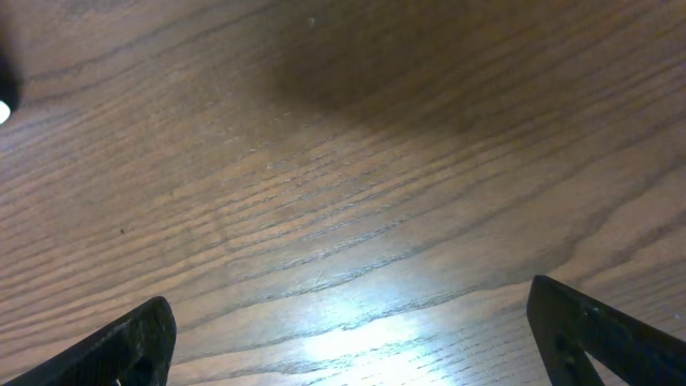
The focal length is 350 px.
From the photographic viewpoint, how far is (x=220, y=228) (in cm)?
19.4

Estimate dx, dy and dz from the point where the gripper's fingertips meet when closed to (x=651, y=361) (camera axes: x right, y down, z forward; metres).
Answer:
(0.053, -0.006, -0.036)

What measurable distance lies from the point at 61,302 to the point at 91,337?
0.590 ft

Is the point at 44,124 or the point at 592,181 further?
the point at 44,124

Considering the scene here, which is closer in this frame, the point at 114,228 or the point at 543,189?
the point at 543,189

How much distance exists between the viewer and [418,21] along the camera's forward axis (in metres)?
0.175

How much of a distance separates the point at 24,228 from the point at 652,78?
0.350 meters

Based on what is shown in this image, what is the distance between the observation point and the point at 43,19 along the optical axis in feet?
0.633

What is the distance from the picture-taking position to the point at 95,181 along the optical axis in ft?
0.649

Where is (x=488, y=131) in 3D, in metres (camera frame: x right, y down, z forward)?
(0.076, -0.031, 0.177)

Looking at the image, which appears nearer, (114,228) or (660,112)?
(660,112)

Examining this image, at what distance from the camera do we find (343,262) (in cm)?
18.9

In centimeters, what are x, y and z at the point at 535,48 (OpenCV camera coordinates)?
(9.7, -7.1, 17.2)

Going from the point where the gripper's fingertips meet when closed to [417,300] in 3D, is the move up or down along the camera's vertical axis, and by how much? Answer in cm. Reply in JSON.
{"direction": "down", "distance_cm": 2.4}

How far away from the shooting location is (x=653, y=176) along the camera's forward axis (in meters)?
0.171

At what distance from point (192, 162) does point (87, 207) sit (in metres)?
0.070

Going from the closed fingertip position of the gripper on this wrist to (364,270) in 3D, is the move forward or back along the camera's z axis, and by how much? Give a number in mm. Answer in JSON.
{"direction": "forward", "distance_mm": 94}

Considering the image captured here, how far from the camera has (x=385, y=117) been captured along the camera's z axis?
0.593 feet

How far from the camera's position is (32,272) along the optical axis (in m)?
0.206

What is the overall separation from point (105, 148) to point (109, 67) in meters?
0.045

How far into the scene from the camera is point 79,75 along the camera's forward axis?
194 mm

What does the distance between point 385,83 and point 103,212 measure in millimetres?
175

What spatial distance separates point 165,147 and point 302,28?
9.9 cm

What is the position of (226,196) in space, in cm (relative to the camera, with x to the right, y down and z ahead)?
(-6.2, 0.3, 19.2)

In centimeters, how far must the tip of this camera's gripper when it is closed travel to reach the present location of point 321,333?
10.9
